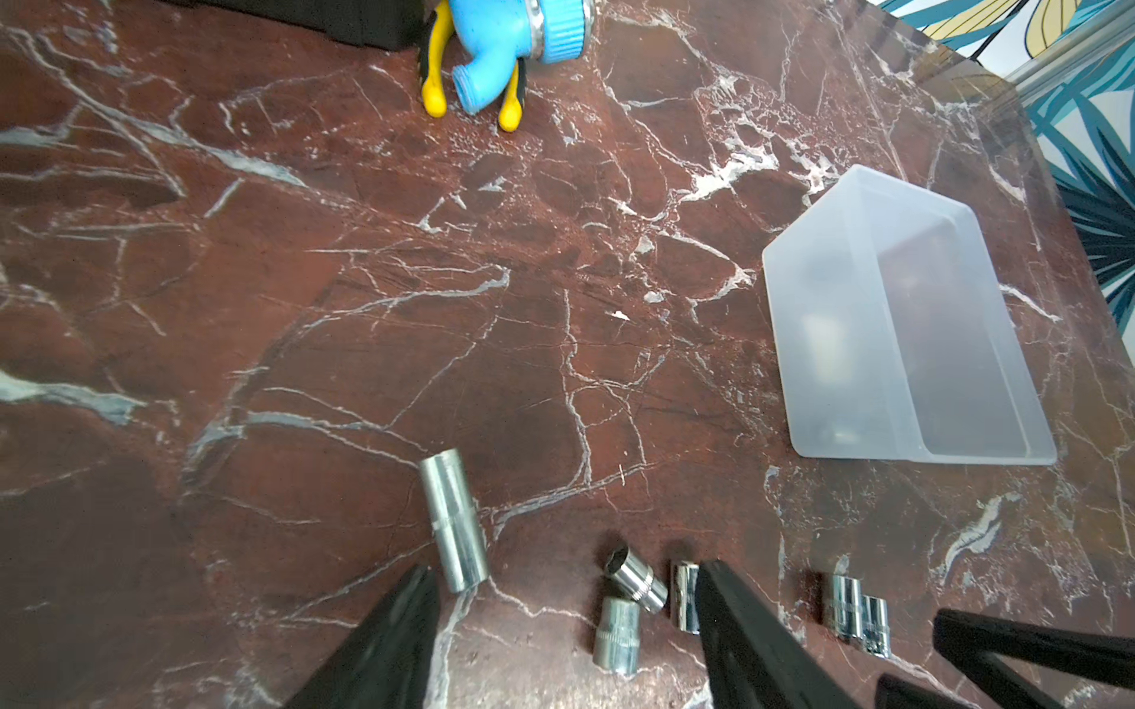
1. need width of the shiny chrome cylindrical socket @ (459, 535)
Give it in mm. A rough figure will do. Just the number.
16
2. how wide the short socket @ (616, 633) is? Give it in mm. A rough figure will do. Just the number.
18
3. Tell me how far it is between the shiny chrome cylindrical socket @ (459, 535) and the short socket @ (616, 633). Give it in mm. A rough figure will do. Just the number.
75
